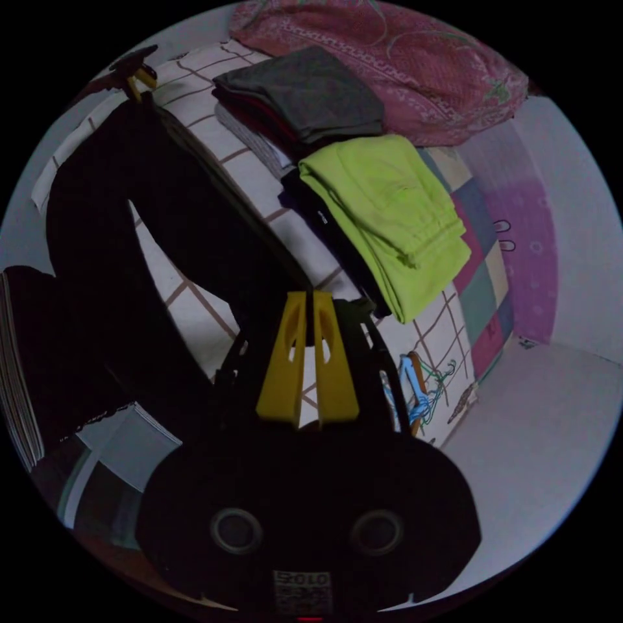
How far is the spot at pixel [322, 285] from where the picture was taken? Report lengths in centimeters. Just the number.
43.6
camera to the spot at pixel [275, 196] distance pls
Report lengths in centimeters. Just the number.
36.2
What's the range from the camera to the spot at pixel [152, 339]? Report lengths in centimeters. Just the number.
30.9
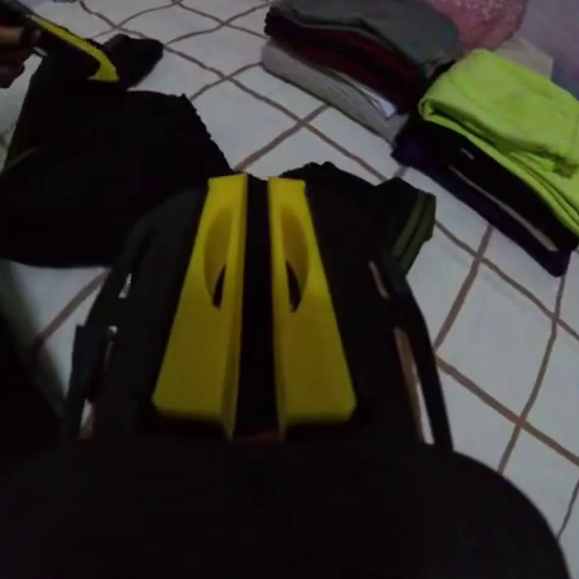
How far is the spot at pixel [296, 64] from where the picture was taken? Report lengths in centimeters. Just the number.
55.0
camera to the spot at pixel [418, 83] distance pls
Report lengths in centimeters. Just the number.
48.2
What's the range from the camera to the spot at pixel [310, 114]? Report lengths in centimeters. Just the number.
56.6
